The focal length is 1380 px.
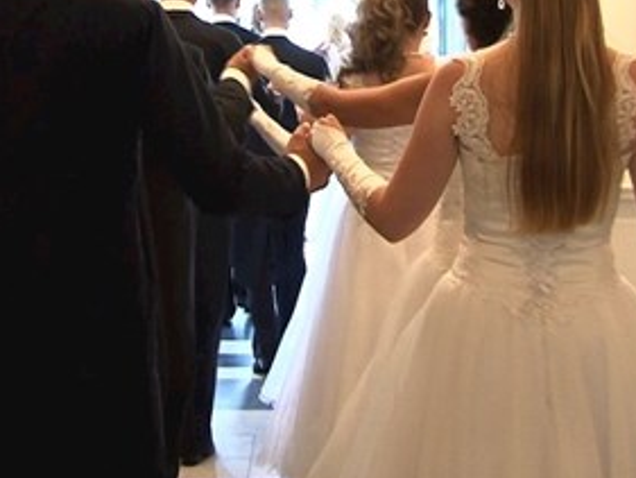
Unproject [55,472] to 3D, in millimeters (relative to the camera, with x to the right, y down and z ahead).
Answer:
(-417, 369, 2227)

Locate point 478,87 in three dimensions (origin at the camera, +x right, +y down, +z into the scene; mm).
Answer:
(296, -279, 2520)

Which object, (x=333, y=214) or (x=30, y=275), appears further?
(x=333, y=214)

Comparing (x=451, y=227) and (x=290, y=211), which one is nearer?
(x=290, y=211)

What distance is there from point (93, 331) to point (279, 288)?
4.22 m

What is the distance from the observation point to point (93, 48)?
215 centimetres

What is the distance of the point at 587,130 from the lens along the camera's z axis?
2.46 meters

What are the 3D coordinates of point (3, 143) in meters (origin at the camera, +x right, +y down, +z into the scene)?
(-0.49, -0.15, 2.16)

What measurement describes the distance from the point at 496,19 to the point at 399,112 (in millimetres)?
359

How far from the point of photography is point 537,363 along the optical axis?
2543 millimetres

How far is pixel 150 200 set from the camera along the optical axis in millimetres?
3910

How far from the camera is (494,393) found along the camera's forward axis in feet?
8.37

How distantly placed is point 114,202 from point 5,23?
0.33 meters

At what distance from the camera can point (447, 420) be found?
2591 mm

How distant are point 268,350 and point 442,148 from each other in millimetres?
3900

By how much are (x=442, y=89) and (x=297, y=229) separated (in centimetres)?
376

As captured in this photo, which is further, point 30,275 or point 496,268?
point 496,268

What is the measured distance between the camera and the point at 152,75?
2.19 meters

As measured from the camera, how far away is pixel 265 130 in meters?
3.21

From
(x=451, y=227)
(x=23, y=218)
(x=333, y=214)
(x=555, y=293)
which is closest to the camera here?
(x=23, y=218)

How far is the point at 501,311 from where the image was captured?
2.59 meters

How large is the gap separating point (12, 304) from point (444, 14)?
469 inches

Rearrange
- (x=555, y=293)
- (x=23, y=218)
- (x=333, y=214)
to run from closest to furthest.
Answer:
1. (x=23, y=218)
2. (x=555, y=293)
3. (x=333, y=214)
